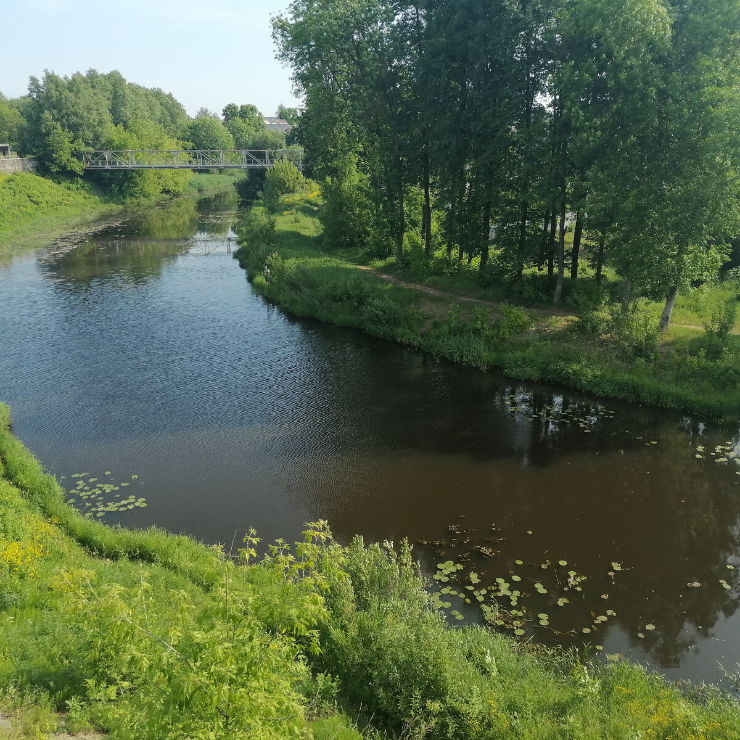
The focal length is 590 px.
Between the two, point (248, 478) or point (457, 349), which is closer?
point (248, 478)

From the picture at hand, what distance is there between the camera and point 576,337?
2355 cm

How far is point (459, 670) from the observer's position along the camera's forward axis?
8594 millimetres

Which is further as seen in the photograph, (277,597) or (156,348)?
(156,348)

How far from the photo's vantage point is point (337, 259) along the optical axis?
36969 mm

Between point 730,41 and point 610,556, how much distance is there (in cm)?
1732

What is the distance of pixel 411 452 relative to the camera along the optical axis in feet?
57.3

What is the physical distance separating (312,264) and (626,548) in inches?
1010

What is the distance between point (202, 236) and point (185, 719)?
54.1m

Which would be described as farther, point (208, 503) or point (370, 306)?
point (370, 306)

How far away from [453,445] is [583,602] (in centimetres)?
692

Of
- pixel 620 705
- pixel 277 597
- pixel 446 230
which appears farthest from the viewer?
pixel 446 230

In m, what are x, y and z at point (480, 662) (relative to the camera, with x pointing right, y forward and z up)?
(1.75, 9.40, -4.62)

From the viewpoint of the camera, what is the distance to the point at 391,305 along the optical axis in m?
28.3

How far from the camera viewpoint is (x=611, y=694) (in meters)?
8.93

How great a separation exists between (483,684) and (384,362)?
56.4ft

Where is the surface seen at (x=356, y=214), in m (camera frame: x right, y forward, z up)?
(-0.92, 39.34, 10.26)

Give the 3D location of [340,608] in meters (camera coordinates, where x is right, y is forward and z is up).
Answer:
(-0.47, 9.49, -3.81)

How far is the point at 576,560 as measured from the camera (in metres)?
12.9

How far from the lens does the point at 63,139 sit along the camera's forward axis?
68.7 metres

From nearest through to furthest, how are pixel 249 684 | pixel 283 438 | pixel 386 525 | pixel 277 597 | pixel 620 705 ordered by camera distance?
pixel 249 684 → pixel 277 597 → pixel 620 705 → pixel 386 525 → pixel 283 438

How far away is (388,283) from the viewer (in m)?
31.8

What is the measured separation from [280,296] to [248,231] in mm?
17621
